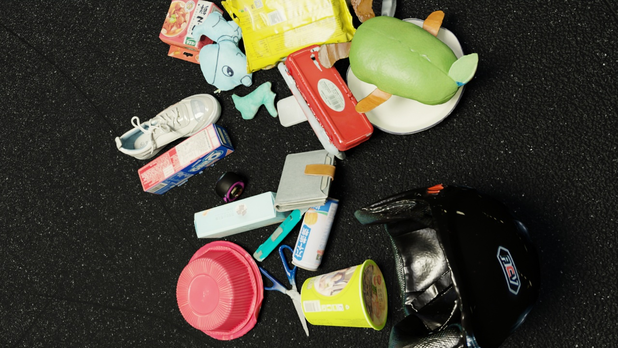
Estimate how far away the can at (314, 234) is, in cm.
80.4
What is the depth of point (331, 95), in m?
0.751
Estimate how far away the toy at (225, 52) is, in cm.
91.9
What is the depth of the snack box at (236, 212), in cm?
85.0
